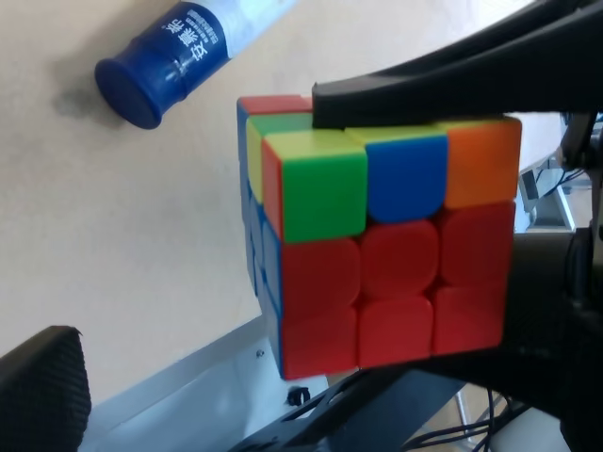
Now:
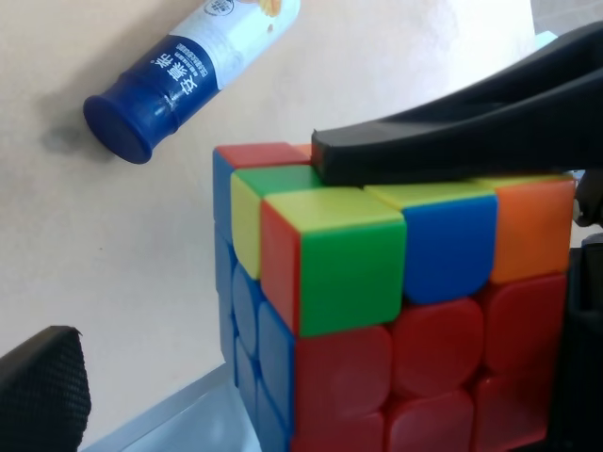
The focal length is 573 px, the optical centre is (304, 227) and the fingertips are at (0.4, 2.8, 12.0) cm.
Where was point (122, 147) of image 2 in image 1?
[132, 111]
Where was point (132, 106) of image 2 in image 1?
[143, 70]
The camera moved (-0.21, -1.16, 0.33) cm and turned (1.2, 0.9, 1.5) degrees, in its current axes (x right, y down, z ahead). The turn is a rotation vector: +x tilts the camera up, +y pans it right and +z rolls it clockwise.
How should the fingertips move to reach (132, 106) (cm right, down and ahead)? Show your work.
Same point in image 1: (143, 70)
Lens distortion: small
Corrected for the turn = (143, 70) rotated by (-1.2, -0.9, -1.5) degrees = (130, 87)
Parallax in y = 87 - 106 = -19 px
Pixels from centre = 87 - 227 = -140 px
Depth = (focal length × move down - pixels from centre × move ahead) / parallax = (573 × (-1.16) - (-140) × 0.33) / (-19) = (-664.68 - (-46.2)) / (-19) = -618.48 / (-19) = 32.6 cm
Right of the camera = (x - centre x) × depth / focal length = (132 - 304) × 32.6 / 573 = -9.8 cm
Down from the camera = (y - centre y) × depth / focal length = (106 - 227) × 32.6 / 573 = -6.9 cm
From the fingertips = (right, down, depth) - fingertips = (-9.8, -6.9, 32.6) - (0.4, 2.8, 12.0) = (-10.2, -9.7, 20.6) cm
Between the fingers? no
